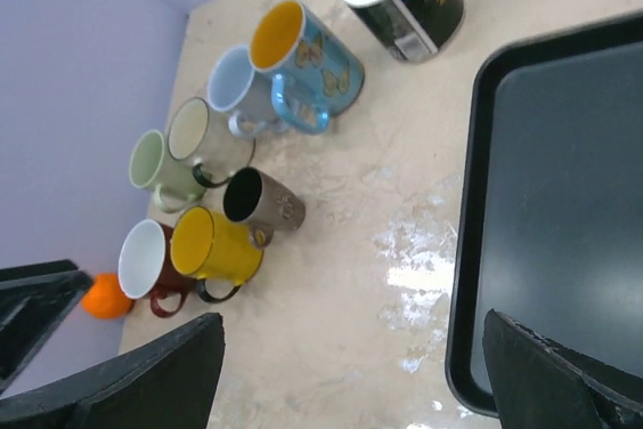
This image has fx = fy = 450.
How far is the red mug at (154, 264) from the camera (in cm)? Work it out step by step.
Real size ≈ 12.1 cm
Edge pixels: (124, 244), (191, 289)
Apparent size = √((191 − 124)² + (289 − 244)²) = 81 px
Distance = focal length × real size ÷ apparent size = 450 × 12.1 ÷ 81 = 67.2 cm
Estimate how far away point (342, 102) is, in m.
0.54
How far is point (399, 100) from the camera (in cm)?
51.3
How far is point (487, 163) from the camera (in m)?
0.43
